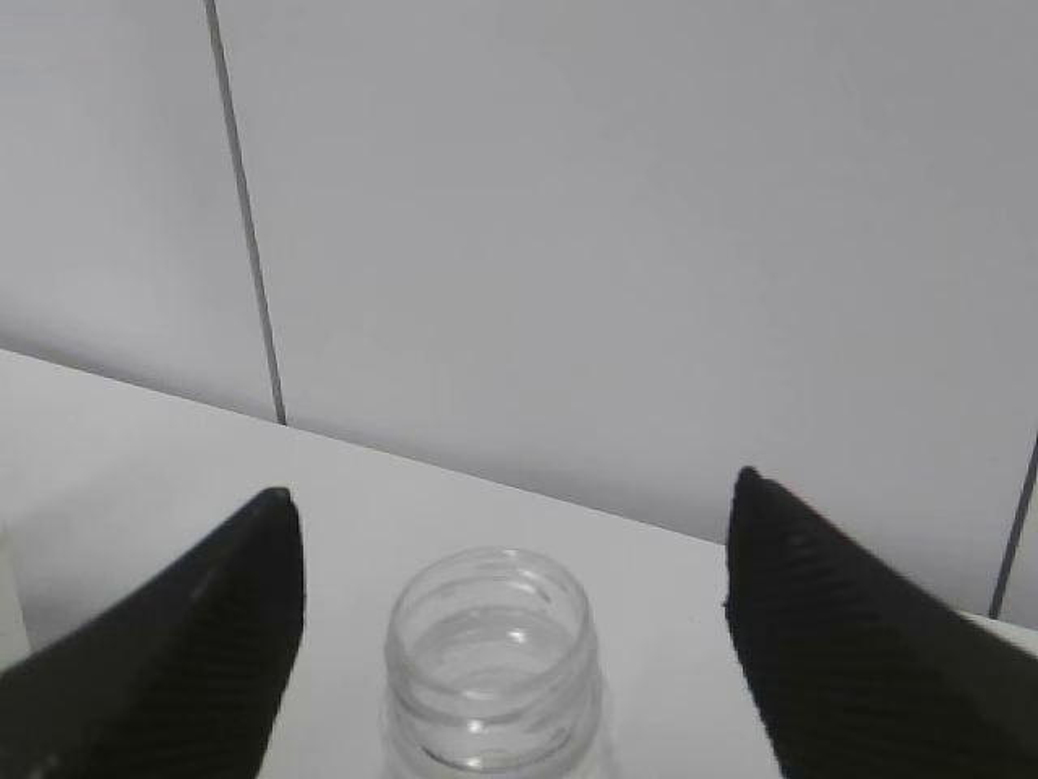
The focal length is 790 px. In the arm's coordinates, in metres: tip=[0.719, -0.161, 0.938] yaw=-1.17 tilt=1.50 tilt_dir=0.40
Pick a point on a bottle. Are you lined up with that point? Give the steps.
Bottle: at (492, 641)
Where the gripper would land, going straight down: below the image
Error right in the image ≈ -0.011 m
Error up in the image ≈ 0.147 m
Image right, in the arm's axes = (cos(yaw), sin(yaw)) = (cos(-1.17), sin(-1.17)) = (0.390, -0.921)
Image up, in the arm's axes = (-sin(yaw), cos(yaw)) = (0.921, 0.390)
Move = error right * image right + error up * image up = -0.011 * (0.390, -0.921) + 0.147 * (0.921, 0.390) = (0.131, 0.067) m
New position = tip + move = (0.719, -0.161) + (0.131, 0.067) = (0.850, -0.094) m
Distance to move = sqrt(0.131^2 + 0.067^2) = 0.147 m
Lined up (within 0.02 m)? 0.147 >= 0.02, so no
